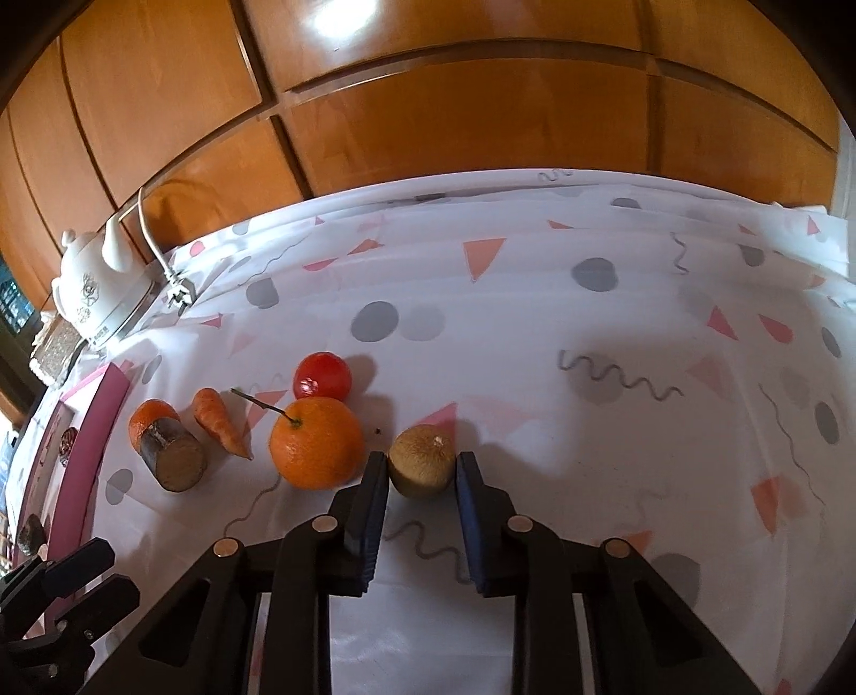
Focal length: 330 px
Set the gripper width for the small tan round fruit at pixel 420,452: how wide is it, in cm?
~2.2 cm
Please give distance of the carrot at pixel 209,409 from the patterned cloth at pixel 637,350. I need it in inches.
~9.2 in
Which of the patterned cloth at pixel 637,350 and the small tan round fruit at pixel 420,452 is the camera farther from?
the patterned cloth
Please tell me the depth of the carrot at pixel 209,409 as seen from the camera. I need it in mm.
~158 mm
